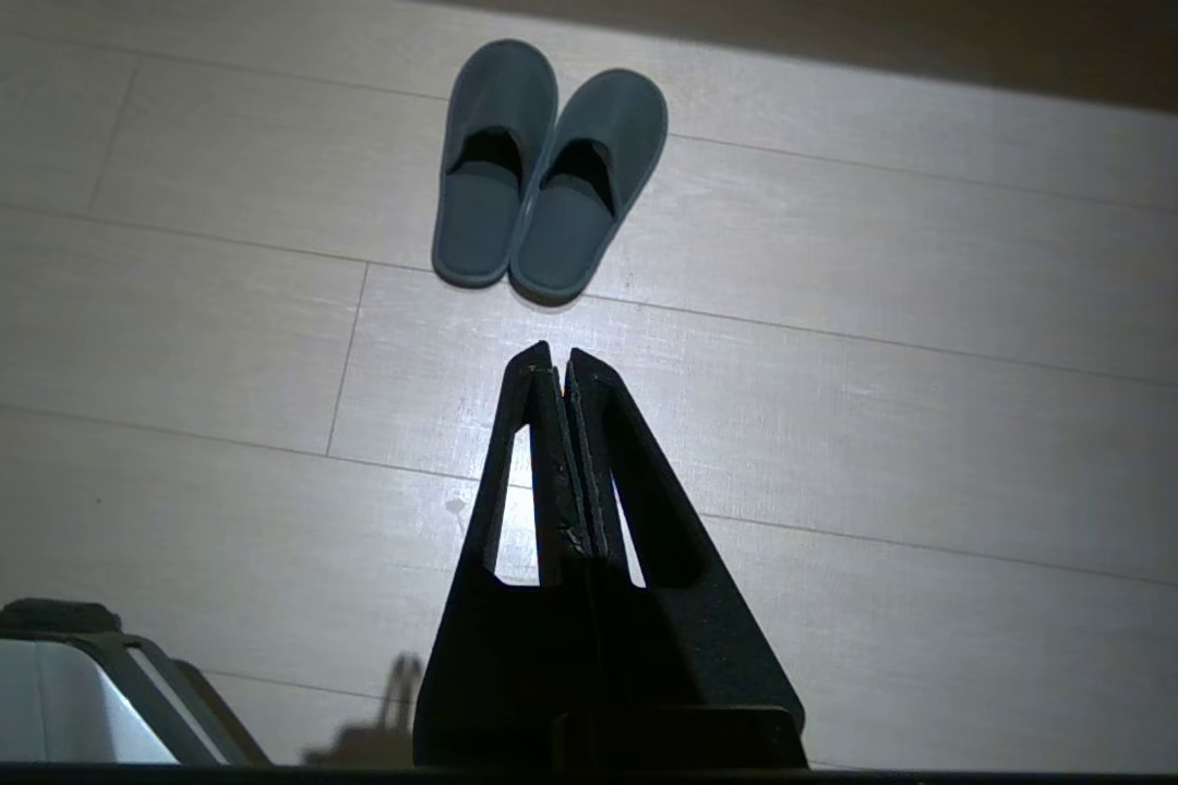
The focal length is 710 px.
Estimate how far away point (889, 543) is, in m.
0.65
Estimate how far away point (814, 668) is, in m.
0.62
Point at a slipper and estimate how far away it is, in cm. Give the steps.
Position in the image: (500, 121)
Endpoints: (444, 149), (531, 177)
Span in pixels = √((531 - 444)² + (177 - 149)²) = 91 px
Physical span ≈ 9.3 cm
Distance = focal length · physical span / span in pixels = 710 · 9.3 / 91 = 72.6 cm
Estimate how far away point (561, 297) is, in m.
0.68
